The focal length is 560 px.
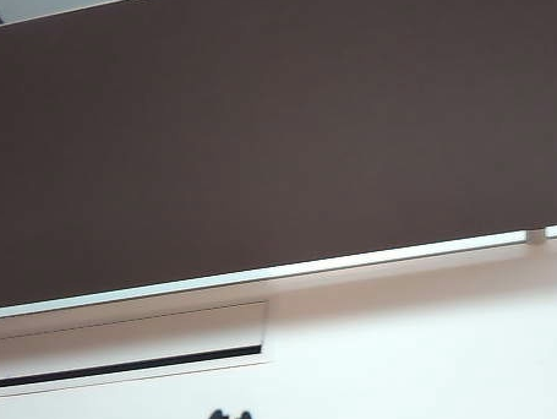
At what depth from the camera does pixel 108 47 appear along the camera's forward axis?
0.552 m

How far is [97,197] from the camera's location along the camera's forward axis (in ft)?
2.092

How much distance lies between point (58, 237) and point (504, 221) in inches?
20.58

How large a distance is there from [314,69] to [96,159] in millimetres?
256

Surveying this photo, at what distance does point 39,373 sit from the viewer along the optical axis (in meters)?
0.616

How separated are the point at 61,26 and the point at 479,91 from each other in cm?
41.5

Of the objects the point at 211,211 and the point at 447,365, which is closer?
the point at 447,365

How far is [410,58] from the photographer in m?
0.548

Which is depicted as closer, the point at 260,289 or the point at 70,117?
the point at 70,117

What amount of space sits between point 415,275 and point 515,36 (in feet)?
0.911

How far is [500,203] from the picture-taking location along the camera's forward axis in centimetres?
62.7

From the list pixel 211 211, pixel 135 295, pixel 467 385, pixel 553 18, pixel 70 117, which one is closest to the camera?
pixel 467 385

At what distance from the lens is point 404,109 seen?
0.574 meters

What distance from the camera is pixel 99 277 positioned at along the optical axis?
0.696 m

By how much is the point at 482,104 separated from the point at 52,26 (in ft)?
1.420

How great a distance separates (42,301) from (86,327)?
0.079 metres

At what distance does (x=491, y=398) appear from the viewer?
46.2 cm

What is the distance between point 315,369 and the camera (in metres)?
0.535

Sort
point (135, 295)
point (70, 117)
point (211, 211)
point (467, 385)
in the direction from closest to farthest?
point (467, 385) → point (70, 117) → point (211, 211) → point (135, 295)

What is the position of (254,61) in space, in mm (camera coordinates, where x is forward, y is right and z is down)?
(554, -24, -146)

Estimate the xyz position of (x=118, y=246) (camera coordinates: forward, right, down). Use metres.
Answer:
(0.671, -0.192, 0.045)

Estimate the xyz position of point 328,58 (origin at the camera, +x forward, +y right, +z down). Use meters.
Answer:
(0.550, 0.049, -0.149)

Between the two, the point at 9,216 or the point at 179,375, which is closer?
the point at 179,375
